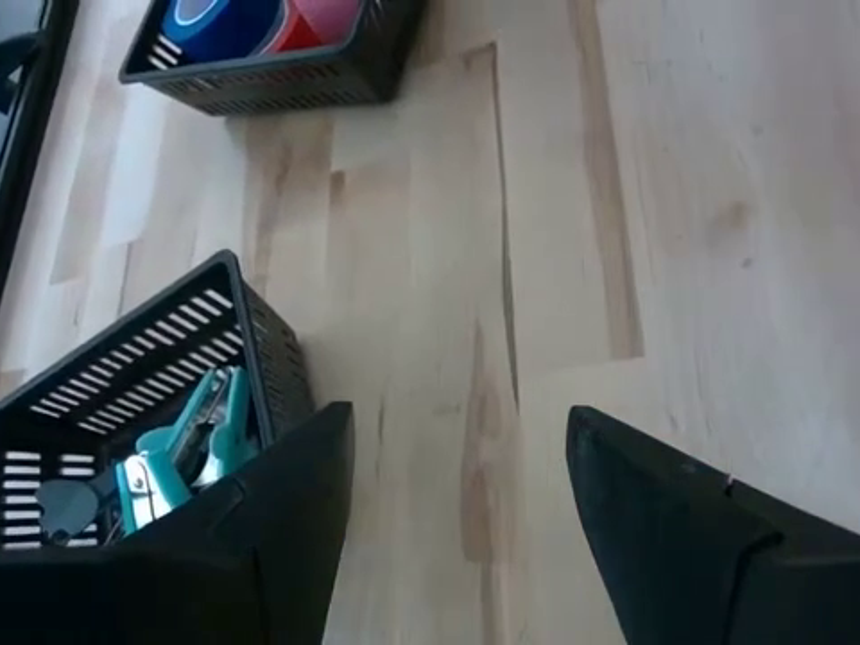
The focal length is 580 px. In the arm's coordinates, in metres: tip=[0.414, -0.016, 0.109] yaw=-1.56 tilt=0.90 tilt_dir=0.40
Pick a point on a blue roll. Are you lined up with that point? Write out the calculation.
Blue roll: pixel (217, 29)
Going straight down, the gripper lands at: (572, 507)
Gap right in the picture ≈ -0.130 m
Gap up in the picture ≈ 0.227 m
Picture right, in the arm's axes = (cos(yaw), sin(yaw)) = (cos(-1.56), sin(-1.56)) = (0.011, -1.000)
Picture up, in the arm's axes = (-sin(yaw), cos(yaw)) = (1.000, 0.011)
Move = gap right × picture right + gap up × picture up = -0.130 × (0.011, -1.000) + 0.227 × (1.000, 0.011) = (0.226, 0.132) m
Target = tip + move = (0.414, -0.016) + (0.226, 0.132) = (0.640, 0.116) m
Distance to move = √(0.226² + 0.132²) = 0.262 m
Lined up (within 0.02 m)? 0.262 ≥ 0.02, so no
